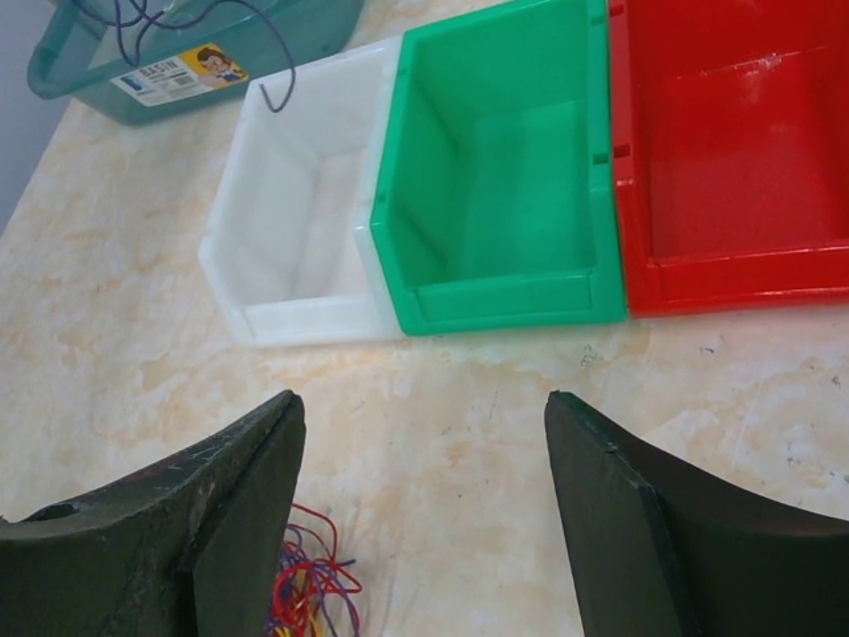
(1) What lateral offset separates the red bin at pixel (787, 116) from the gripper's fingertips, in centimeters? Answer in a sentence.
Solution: The off-center distance of the red bin at pixel (787, 116) from the gripper centerline is 19.3cm right.
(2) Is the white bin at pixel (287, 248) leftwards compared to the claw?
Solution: Yes
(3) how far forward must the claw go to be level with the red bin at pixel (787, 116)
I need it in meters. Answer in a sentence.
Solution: The approach depth from the fingertips to the red bin at pixel (787, 116) is about 0.206m.
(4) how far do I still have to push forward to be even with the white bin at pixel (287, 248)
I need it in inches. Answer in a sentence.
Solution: The forward distance from the fingertips along the approach axis to the white bin at pixel (287, 248) is 8.8in.
